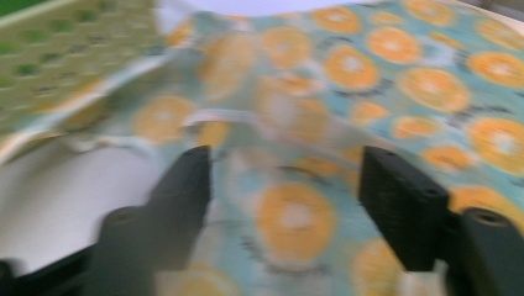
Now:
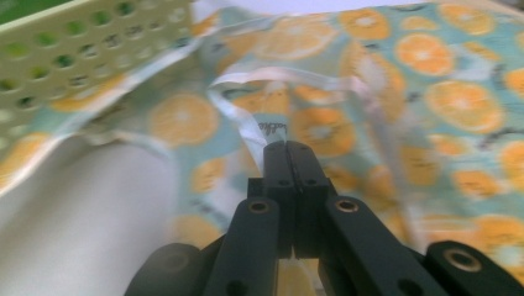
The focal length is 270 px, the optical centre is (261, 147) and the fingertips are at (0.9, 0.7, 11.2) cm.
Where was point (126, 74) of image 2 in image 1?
[96, 82]
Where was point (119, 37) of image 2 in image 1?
[85, 46]
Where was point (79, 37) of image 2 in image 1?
[40, 46]
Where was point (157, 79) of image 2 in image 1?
[136, 86]
